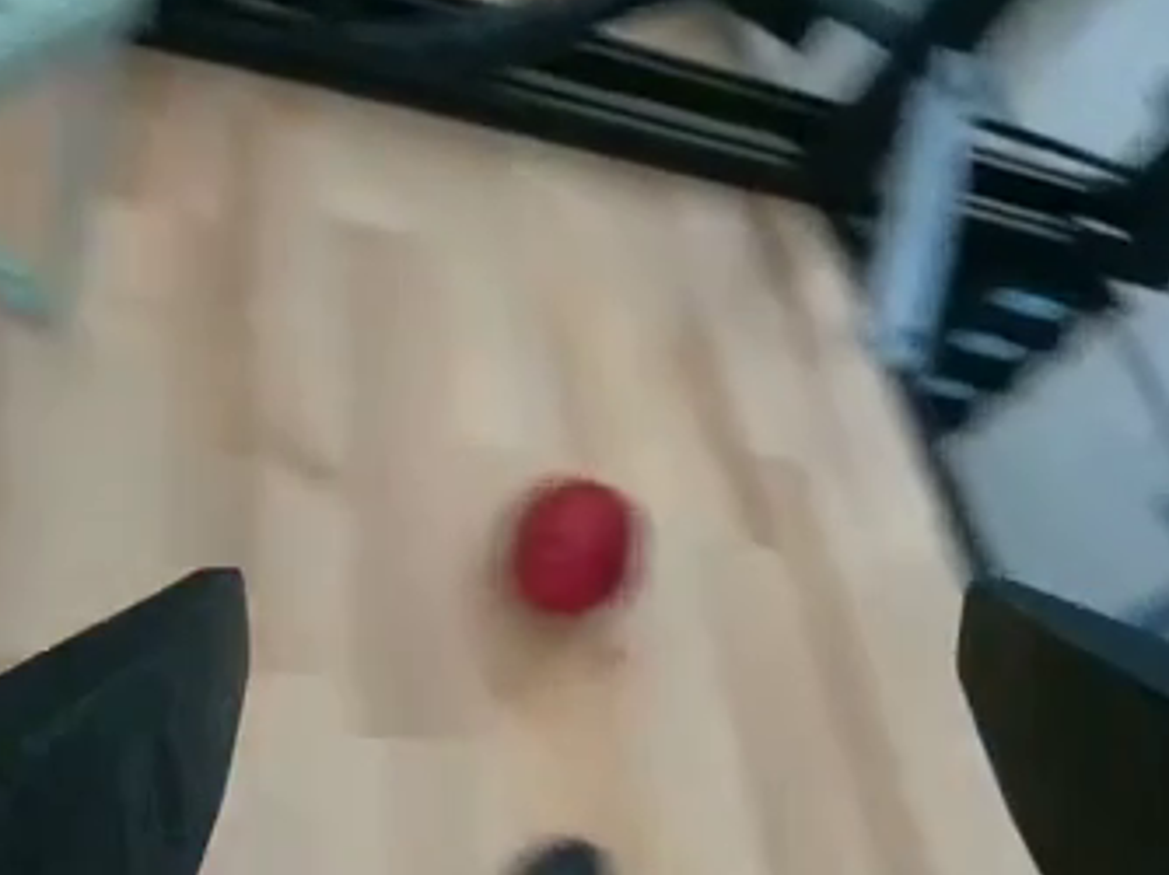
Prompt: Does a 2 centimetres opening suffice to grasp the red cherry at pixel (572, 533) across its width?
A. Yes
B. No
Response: B. No

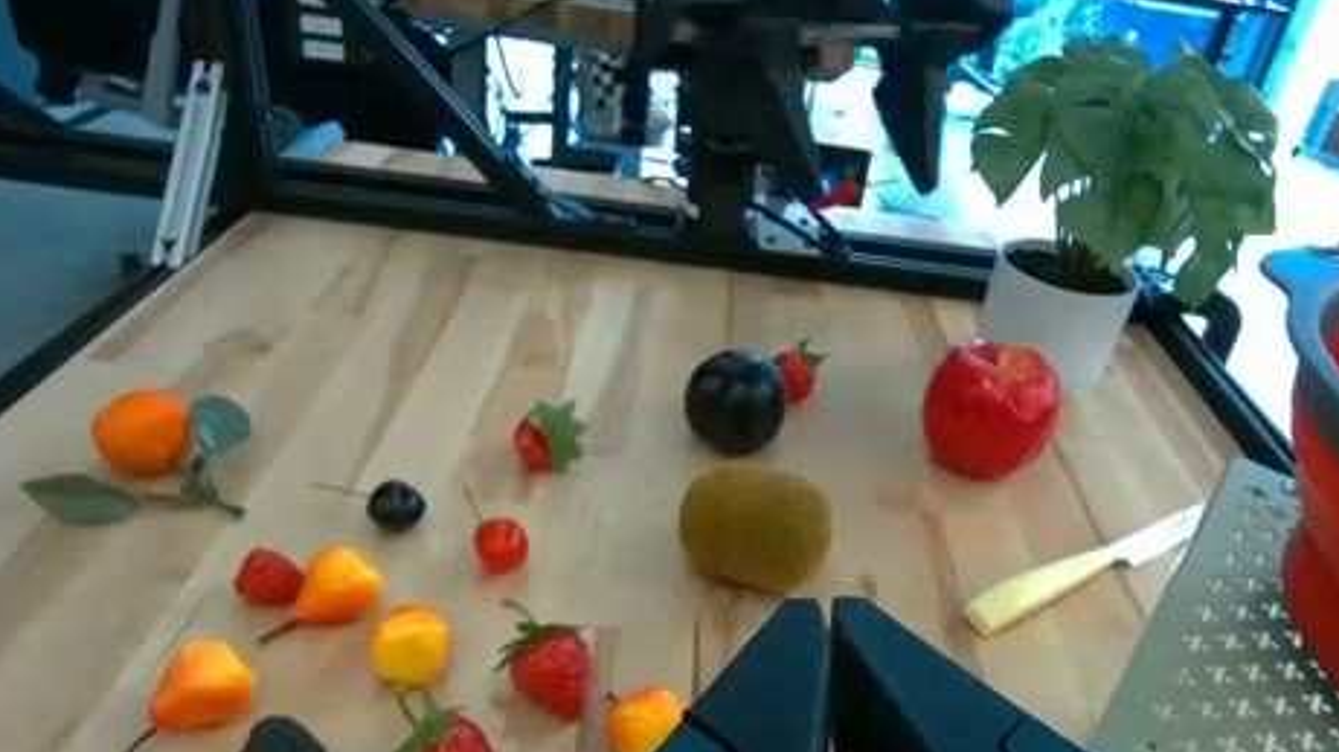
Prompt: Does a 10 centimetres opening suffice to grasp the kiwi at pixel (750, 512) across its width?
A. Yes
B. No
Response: A. Yes

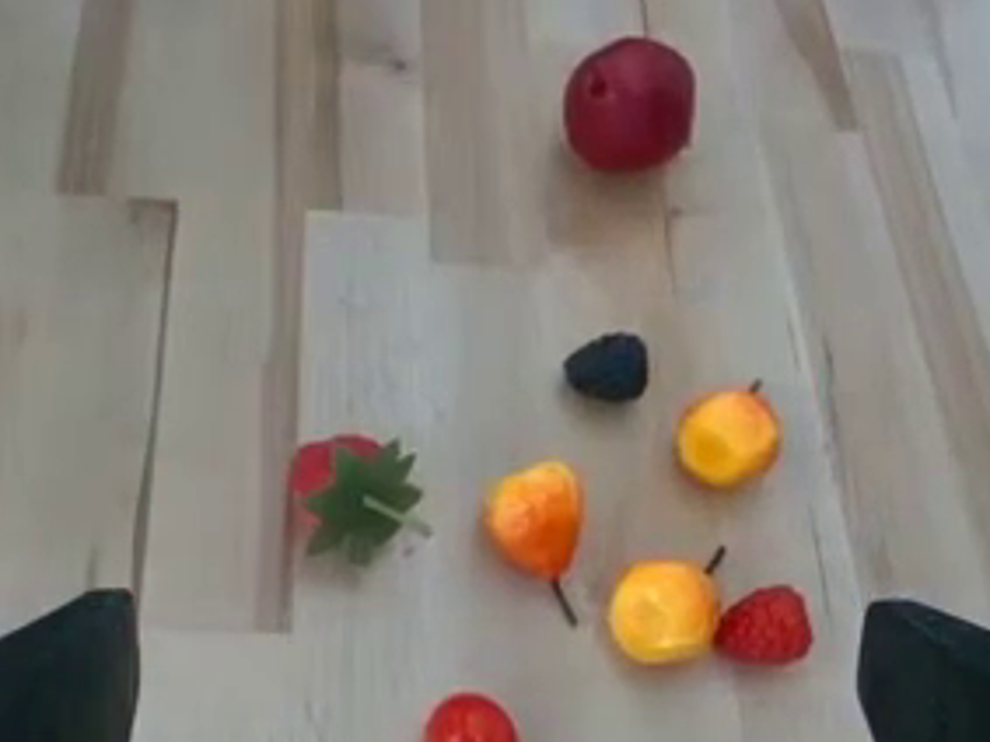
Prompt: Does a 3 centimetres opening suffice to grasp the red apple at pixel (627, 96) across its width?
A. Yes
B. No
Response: B. No

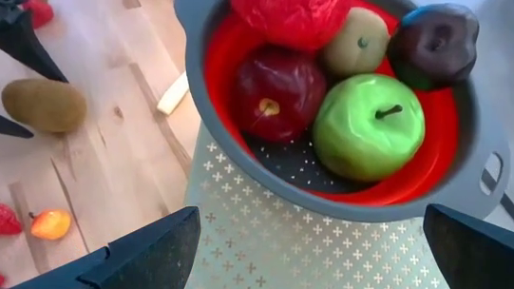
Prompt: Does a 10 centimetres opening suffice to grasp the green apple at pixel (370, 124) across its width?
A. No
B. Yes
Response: B. Yes

